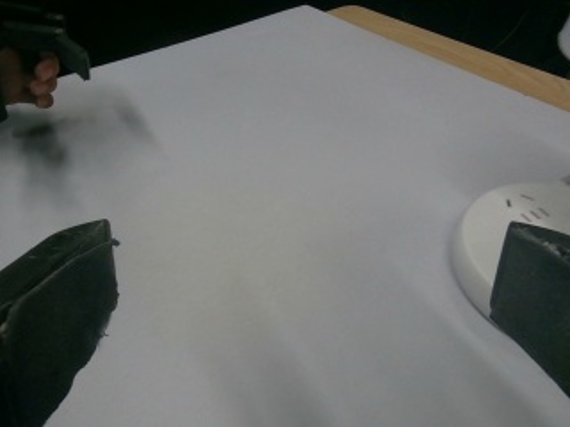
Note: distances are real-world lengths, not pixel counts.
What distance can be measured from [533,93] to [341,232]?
293 mm

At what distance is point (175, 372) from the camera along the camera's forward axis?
0.217 meters

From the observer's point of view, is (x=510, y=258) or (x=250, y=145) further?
(x=250, y=145)

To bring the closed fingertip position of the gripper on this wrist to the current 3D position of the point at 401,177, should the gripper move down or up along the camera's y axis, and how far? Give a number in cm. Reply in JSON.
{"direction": "up", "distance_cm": 3.7}

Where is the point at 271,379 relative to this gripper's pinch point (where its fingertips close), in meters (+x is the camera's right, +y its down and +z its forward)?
(-0.010, 0.085, 0.099)

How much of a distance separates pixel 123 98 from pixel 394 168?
33.1 cm

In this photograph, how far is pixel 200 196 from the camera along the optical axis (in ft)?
1.065

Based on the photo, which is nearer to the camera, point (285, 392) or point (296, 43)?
point (285, 392)

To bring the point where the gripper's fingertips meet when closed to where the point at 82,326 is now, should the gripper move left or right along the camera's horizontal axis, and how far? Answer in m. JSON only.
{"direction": "left", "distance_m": 0.041}

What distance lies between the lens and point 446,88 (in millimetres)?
421

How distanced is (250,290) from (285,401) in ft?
0.241

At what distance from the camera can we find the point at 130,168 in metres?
0.360

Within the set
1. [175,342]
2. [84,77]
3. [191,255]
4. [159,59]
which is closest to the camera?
[175,342]

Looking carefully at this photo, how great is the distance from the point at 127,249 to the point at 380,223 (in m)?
0.190

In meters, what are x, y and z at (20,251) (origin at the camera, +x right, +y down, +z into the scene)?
(-0.208, 0.030, 0.292)

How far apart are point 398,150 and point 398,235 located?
0.103 metres

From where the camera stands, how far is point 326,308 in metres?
0.241

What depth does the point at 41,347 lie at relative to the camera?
60mm

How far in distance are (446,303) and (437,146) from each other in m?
0.163

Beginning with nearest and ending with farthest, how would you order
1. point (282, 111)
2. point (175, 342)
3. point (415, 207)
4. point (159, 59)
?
point (175, 342), point (415, 207), point (282, 111), point (159, 59)

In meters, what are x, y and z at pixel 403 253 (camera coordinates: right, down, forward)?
(0.080, 0.027, 0.269)

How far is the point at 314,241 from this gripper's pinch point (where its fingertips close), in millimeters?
170

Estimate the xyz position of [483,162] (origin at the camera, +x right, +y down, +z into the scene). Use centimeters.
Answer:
(16.5, -4.2, 33.0)

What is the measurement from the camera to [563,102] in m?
0.406

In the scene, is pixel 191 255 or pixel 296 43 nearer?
pixel 191 255

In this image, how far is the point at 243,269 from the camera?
0.875 ft

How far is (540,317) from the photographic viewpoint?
0.077 meters
